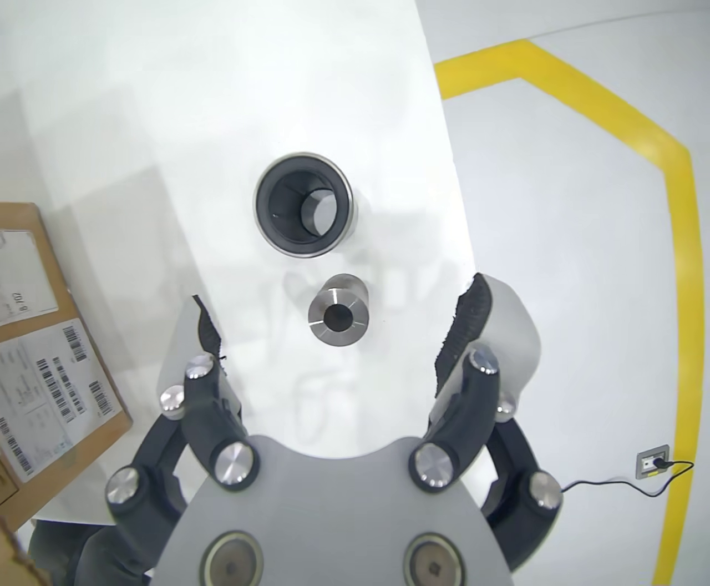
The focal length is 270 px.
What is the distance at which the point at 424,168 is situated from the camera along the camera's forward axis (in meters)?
0.181

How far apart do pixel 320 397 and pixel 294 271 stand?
0.114m

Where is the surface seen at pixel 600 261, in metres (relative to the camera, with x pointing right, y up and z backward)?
(0.745, 0.058, -0.708)

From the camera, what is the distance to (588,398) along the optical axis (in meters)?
0.776

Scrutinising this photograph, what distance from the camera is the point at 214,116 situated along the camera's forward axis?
0.191 meters

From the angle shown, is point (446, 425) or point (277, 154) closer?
point (446, 425)

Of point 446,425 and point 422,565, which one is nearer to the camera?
point 422,565

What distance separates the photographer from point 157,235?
0.219m

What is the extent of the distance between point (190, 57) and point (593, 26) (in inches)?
40.98

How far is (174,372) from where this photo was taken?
8.5cm

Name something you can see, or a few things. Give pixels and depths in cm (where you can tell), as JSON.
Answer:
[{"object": "larger metal sleeve", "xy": [302, 204]}, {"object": "small metal cylinder", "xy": [338, 317], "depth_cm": 16.1}]

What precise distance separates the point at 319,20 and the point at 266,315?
218mm

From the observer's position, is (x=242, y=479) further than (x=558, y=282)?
No

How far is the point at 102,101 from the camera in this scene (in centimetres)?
19.8

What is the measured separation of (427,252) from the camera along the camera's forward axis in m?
0.193

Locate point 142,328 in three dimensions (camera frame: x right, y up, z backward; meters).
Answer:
(-0.186, -0.044, -0.239)

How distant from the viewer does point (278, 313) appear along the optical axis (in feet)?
0.722

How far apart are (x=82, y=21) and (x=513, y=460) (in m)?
0.388
